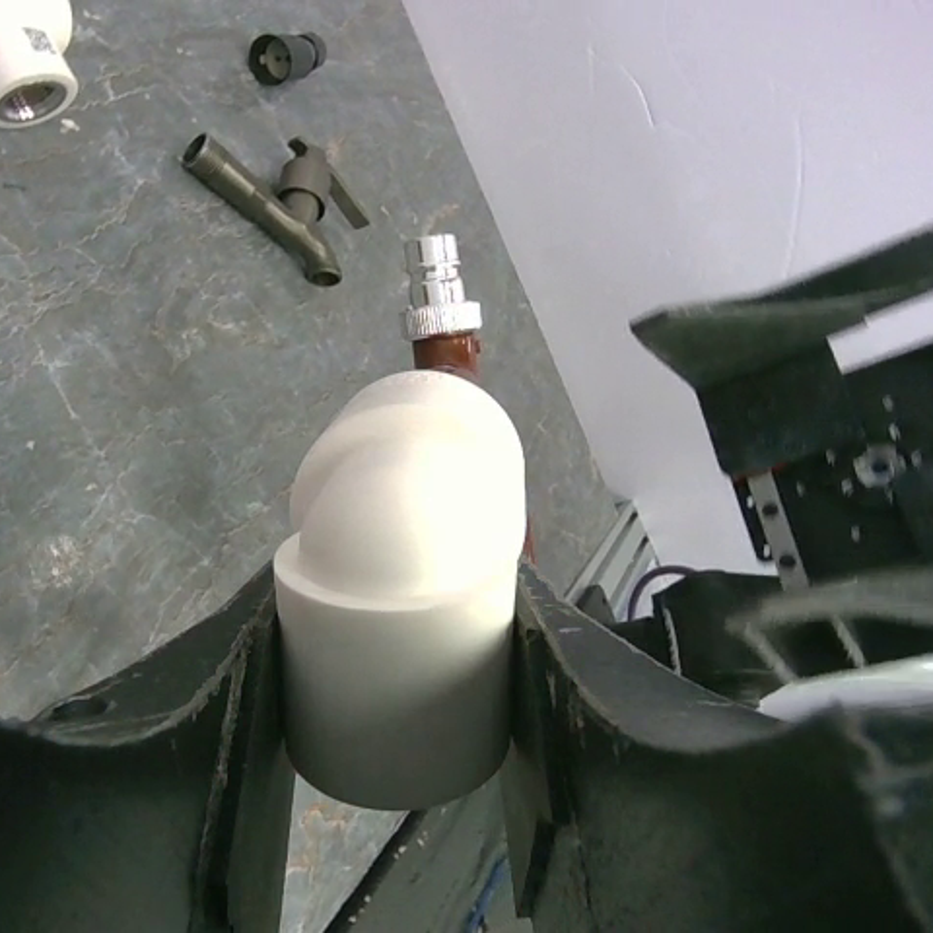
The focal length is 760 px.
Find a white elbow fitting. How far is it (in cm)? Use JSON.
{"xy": [395, 572], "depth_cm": 9.8}
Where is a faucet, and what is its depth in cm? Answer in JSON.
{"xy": [288, 214], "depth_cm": 41.3}
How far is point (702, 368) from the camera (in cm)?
27.7
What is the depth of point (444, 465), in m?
0.106
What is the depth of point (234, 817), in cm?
7.8
